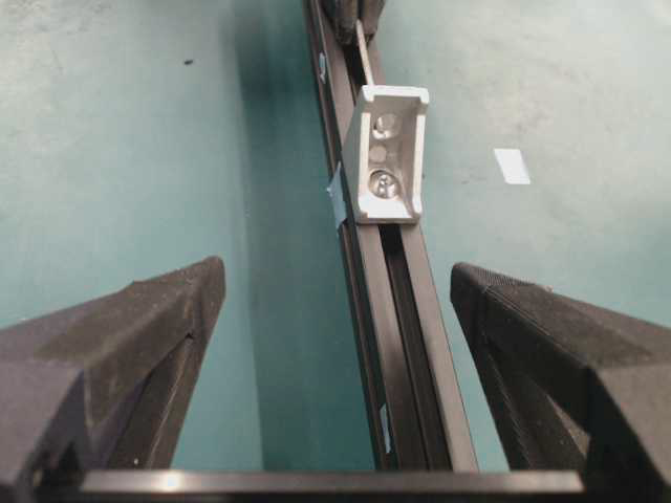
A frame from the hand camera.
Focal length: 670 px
(1) Which lies at the greater depth: the point at [649, 412] or the rail near [404, 347]?
Solution: rail near [404, 347]
(2) Which lies at the greater depth: the point at [498, 424] or the block near [389, 155]?
Solution: block near [389, 155]
(3) Which lies at the greater depth: the point at [312, 286] or the point at [390, 314]?
Solution: point at [312, 286]
(4) Which lies at the greater depth: the point at [275, 43] or the point at [141, 187]?
Solution: point at [275, 43]
